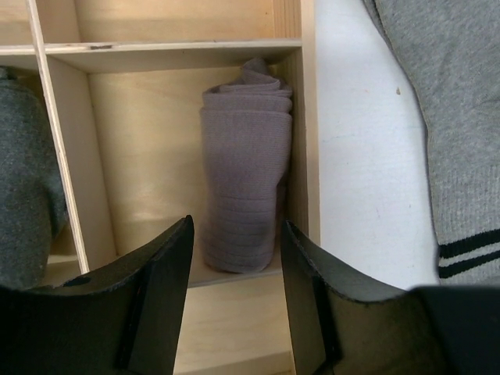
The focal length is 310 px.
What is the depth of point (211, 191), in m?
0.15
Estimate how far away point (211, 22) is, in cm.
16.5
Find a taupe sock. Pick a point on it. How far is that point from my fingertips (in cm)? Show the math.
Where the fingertips would meet: pixel (236, 225), depth ≈ 14.9 cm
Taupe sock: pixel (245, 117), depth ≈ 13.5 cm
Forward = object depth - fingertip depth = 13.5 - 14.9 = -1.4 cm
Right of the fingertips ≈ 0.4 cm
Down from the fingertips ≈ -4.9 cm
Total distance = √(forward² + right² + down²) = √((-1.4)² + 0.4² + (-4.9)²) = 5.1 cm
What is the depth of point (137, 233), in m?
0.18
